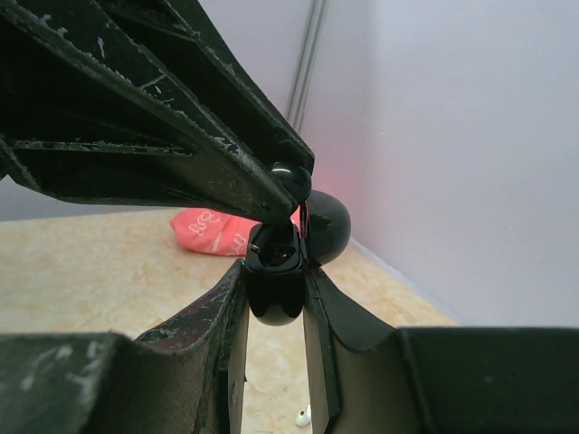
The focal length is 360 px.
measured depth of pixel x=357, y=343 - 3 in.
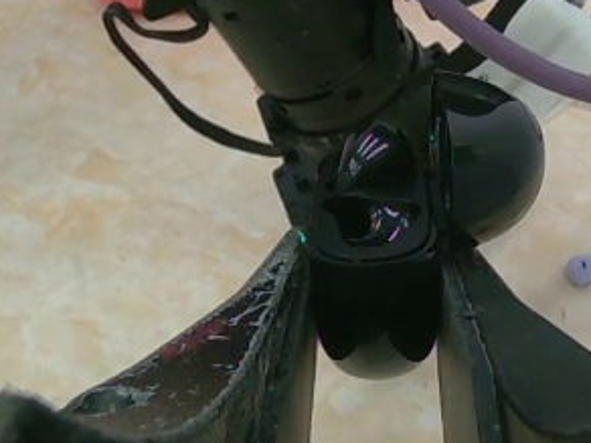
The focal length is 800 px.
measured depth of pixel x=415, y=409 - 14 in.
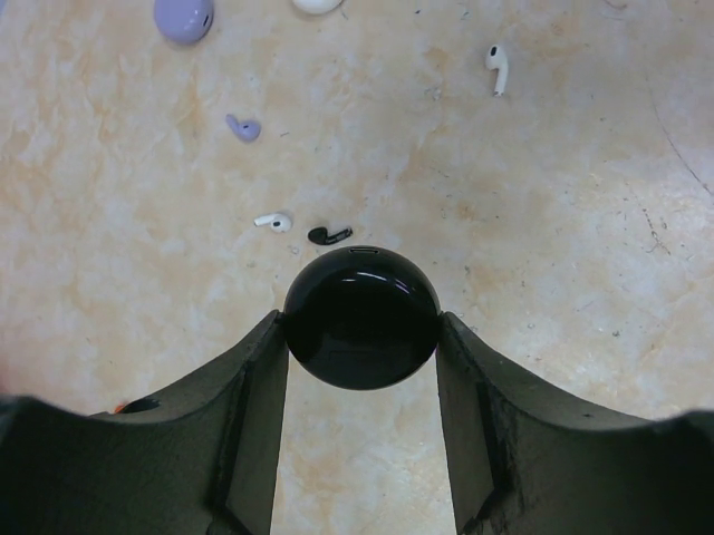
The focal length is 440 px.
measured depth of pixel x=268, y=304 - 13 in.
